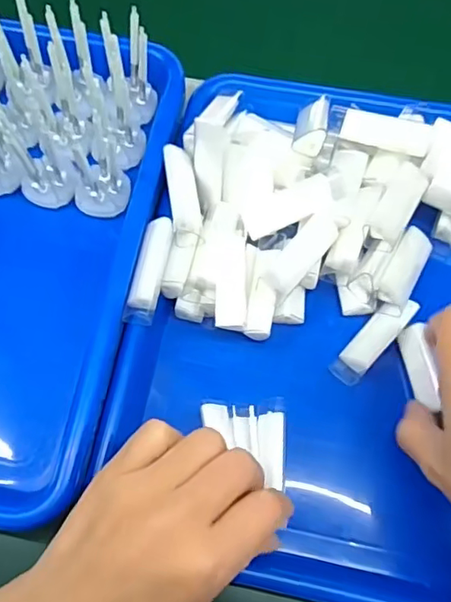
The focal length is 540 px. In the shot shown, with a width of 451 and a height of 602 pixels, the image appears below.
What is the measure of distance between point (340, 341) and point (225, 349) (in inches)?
2.89

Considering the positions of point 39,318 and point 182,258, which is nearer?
point 182,258

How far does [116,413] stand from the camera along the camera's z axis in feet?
1.002

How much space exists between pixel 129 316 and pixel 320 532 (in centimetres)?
17.1

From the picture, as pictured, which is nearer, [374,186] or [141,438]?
[141,438]

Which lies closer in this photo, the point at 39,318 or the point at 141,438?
the point at 141,438

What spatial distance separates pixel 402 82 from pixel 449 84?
0.290ft

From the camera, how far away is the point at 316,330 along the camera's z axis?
1.161ft

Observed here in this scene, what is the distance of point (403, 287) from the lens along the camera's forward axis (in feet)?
1.140

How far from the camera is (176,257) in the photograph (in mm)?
345

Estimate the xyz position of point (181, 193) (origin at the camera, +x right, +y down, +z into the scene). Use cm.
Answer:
(-2.9, -6.5, 35.2)

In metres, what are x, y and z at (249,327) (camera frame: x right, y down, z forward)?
(0.015, 0.018, 0.337)

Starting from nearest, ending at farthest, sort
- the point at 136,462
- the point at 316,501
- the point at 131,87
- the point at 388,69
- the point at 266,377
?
the point at 136,462
the point at 316,501
the point at 266,377
the point at 131,87
the point at 388,69

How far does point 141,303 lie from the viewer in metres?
0.323

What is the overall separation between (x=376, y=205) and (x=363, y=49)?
0.943 meters

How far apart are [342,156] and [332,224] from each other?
0.056m

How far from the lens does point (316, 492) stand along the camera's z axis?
0.305 m

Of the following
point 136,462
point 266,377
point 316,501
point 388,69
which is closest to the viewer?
point 136,462

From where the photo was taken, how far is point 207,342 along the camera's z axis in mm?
349

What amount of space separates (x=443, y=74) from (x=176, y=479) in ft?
3.644

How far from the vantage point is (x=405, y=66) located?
1154 mm

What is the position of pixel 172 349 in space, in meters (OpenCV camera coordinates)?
(-0.035, 0.033, 0.345)

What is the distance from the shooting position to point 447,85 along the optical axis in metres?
1.127
